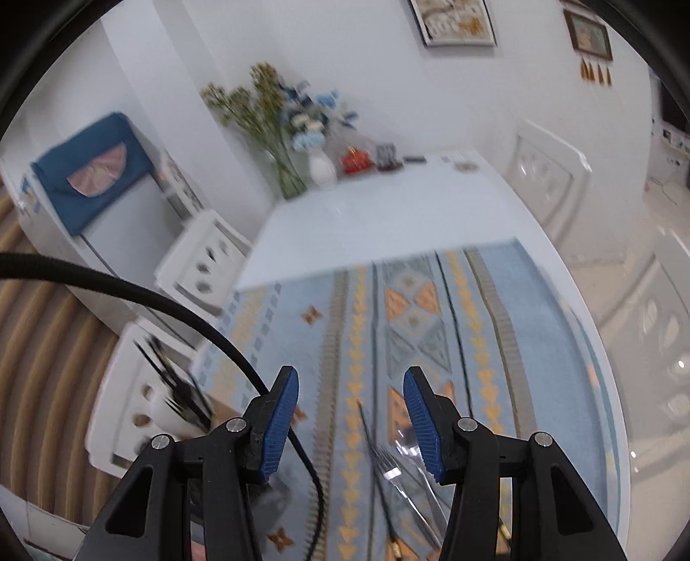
estimated depth of the white table at x=370, y=216 ... 0.641 metres
range to the blurred silver fork at x=387, y=465 ... 0.279 metres
the blurred silver fork at x=387, y=465–the point at x=365, y=307 distance ... 0.260 metres
